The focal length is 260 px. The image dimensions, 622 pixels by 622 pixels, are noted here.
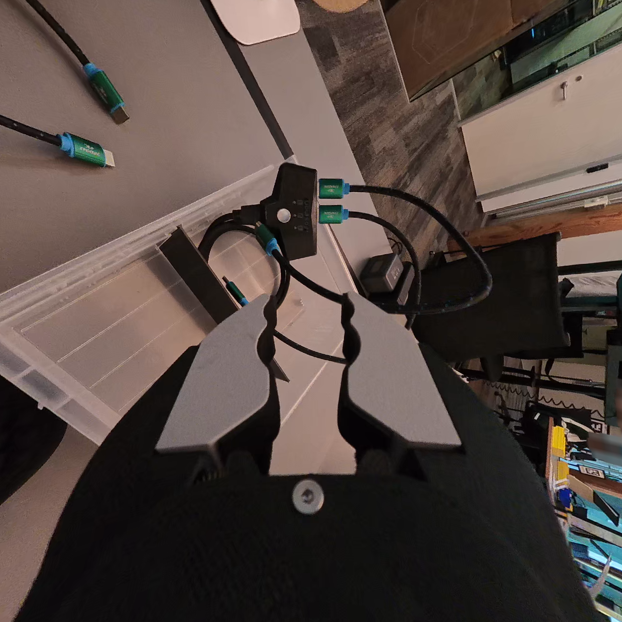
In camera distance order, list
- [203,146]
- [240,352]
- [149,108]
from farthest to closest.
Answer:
[203,146] → [149,108] → [240,352]

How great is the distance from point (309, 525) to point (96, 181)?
1.065ft

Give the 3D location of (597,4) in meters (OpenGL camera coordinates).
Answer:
(4.034, 4.310, -3.716)

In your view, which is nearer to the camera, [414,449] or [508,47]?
[414,449]

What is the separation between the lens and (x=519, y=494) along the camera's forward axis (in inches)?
2.10

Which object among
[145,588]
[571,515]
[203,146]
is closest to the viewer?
[145,588]

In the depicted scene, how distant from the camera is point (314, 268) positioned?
0.372m

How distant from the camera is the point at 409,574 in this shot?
0.134ft

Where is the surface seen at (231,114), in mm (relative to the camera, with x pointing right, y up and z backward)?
(-102, 254, -342)

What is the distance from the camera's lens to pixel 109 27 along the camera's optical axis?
254mm

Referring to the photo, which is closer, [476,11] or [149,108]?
[149,108]

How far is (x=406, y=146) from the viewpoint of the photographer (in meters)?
2.213

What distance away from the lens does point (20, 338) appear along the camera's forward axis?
0.210 meters

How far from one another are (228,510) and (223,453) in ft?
0.056

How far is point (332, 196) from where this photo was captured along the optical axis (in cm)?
28.8

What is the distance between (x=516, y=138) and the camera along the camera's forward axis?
297.1 centimetres

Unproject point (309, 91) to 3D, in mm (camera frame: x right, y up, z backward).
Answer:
(-3, 362, -438)

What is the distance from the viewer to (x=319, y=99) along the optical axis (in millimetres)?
455

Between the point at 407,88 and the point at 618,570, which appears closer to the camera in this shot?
the point at 407,88

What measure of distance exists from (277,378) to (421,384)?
0.256 meters

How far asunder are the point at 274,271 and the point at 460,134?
390.1 cm

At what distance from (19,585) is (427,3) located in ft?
9.806

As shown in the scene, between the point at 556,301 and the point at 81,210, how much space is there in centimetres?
101.0
